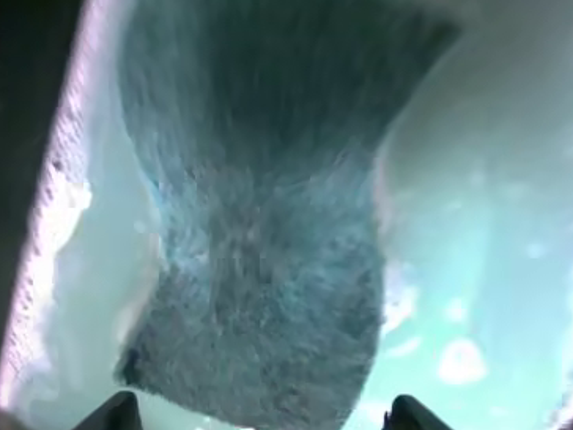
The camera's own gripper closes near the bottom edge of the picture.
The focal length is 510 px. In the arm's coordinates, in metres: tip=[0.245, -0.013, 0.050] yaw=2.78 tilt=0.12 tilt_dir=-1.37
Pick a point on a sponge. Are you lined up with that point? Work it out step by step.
Sponge: at (252, 255)
Going straight down, the gripper lands at: (267, 321)
Gap right in the image ≈ -0.004 m
Gap up in the image ≈ 0.017 m
Image right, in the arm's axes = (cos(yaw), sin(yaw)) = (cos(2.78), sin(2.78)) = (-0.935, 0.354)
Image up, in the arm's axes = (-sin(yaw), cos(yaw)) = (-0.354, -0.935)
Move = gap right * image right + gap up * image up = -0.004 * (-0.935, 0.354) + 0.017 * (-0.354, -0.935) = (-0.002, -0.017) m
Goal = tip + move = (0.245, -0.013) + (-0.002, -0.017) = (0.243, -0.030) m
Distance to move = sqrt((-0.002)^2 + (-0.017)^2) = 0.017 m
Lined up (within 0.02 m)? 0.017 < 0.02, so yes
